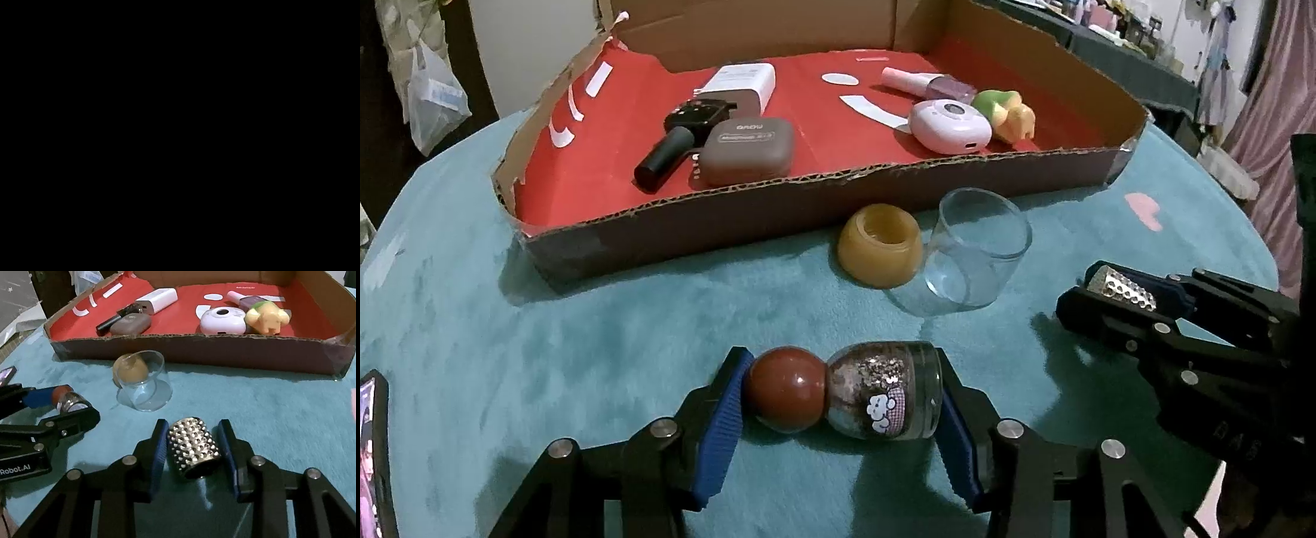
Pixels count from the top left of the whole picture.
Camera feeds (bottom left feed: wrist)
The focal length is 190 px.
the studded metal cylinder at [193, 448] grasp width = 2.5 cm
